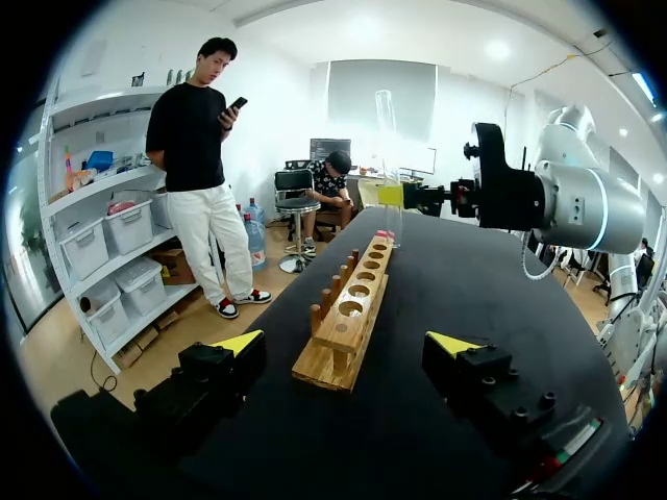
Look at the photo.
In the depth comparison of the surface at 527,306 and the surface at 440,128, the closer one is the surface at 527,306.
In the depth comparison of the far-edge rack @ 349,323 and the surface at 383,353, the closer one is the far-edge rack @ 349,323.
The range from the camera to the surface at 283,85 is 2.09m.
